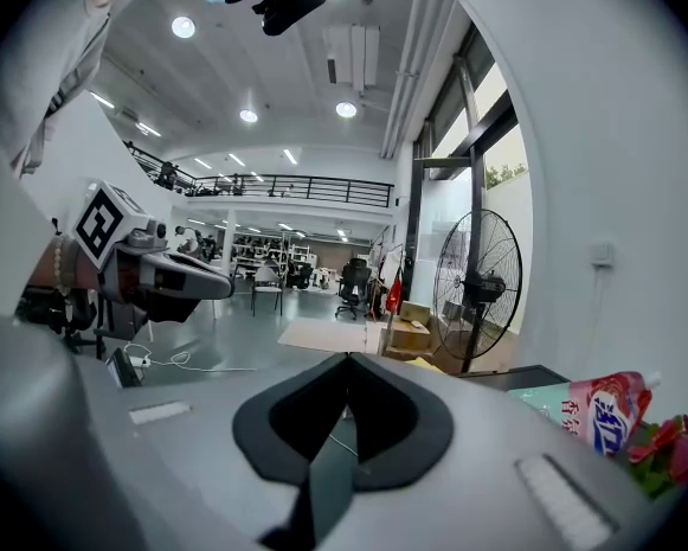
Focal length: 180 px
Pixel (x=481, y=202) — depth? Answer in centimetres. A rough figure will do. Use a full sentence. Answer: Pixel (x=481, y=202) is at a depth of 145 centimetres.
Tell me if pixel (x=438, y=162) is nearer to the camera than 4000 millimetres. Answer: Yes.
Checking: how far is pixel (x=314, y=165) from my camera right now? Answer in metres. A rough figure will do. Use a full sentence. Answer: Seen from the camera, pixel (x=314, y=165) lies at a depth of 4.90 metres.
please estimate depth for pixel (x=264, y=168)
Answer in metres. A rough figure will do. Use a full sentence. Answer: Pixel (x=264, y=168) lies at roughly 5.23 metres from the camera.
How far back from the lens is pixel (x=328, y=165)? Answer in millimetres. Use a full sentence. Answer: In this image, the depth of pixel (x=328, y=165) is roughly 4855 millimetres.
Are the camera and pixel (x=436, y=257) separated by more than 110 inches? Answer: No.
